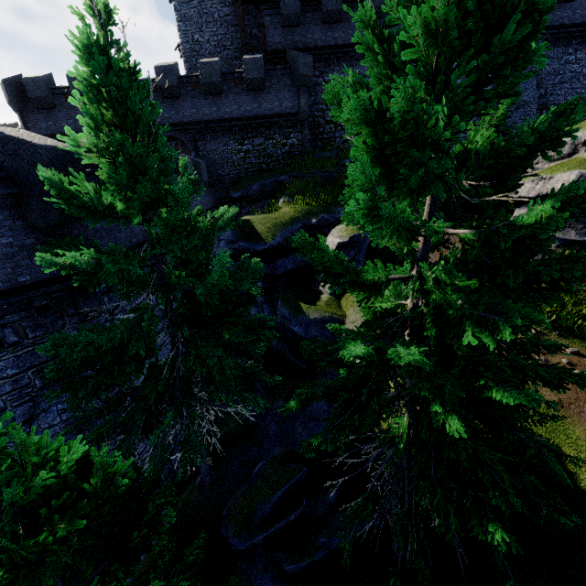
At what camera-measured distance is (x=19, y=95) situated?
2058 cm

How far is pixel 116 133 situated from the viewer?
208 inches

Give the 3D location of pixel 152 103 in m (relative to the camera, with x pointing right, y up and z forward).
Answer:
(-2.90, 3.92, 6.04)

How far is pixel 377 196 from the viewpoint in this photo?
3352 mm

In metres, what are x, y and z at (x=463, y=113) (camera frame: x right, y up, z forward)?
(2.09, 2.21, 3.59)

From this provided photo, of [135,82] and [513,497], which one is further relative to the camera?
[135,82]

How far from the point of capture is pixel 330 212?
54.5ft

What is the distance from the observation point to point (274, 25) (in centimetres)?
2158

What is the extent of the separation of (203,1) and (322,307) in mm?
26504

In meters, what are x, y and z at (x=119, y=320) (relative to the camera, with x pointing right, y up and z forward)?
(-3.90, -0.61, 6.58)

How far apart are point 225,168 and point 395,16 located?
853 inches

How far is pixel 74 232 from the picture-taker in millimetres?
8047

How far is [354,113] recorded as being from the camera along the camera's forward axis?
3.06 m

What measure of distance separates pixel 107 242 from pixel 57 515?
823 cm

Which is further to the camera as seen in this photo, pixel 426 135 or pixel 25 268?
pixel 25 268

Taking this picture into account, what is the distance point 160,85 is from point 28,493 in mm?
24547

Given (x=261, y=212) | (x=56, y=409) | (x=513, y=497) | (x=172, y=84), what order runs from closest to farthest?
(x=513, y=497)
(x=56, y=409)
(x=261, y=212)
(x=172, y=84)

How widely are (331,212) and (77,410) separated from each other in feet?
47.3

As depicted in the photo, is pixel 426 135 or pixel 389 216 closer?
pixel 426 135

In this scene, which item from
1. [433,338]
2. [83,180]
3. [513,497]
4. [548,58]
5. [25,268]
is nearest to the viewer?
[513,497]

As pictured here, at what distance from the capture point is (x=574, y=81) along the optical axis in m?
23.7

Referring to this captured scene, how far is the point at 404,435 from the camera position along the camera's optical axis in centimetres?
564

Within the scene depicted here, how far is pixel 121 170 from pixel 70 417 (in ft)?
24.2
